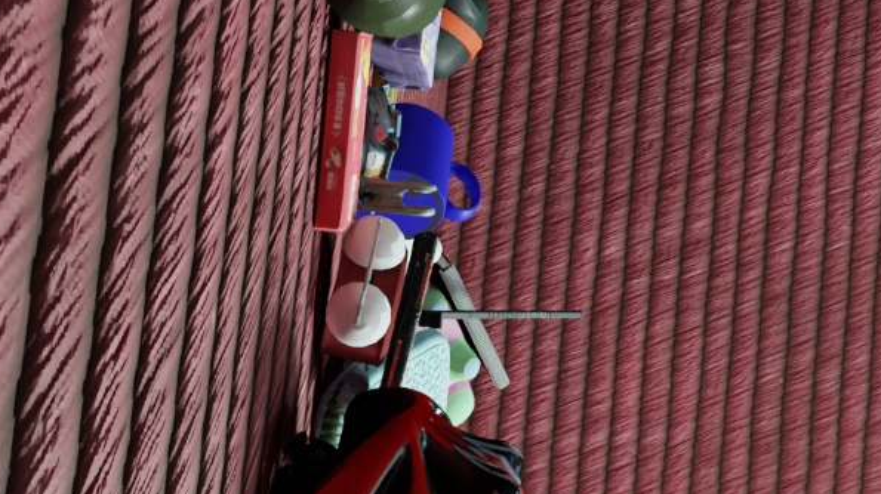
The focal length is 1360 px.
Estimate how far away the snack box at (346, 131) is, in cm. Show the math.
Edge pixels: (353, 31), (333, 233)
Physical size ≈ 13.8 cm
Size in the image = √((353 − 333)² + (233 − 31)²) = 203 px
Depth = focal length × physical size ÷ size in the image = 1360 × 13.8 ÷ 203 = 92.5 cm
